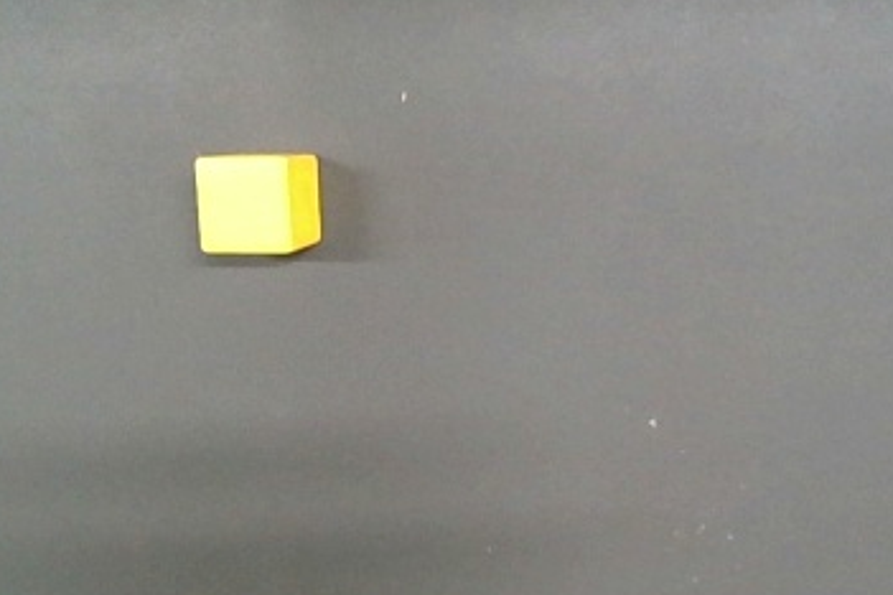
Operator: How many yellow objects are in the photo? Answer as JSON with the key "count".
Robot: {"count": 1}
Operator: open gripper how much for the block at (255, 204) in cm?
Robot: 6.7
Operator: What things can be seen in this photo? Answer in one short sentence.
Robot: A yellow block sits on a plain grey surface with a few small pale specks.
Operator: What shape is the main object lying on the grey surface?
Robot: Roughly a cube
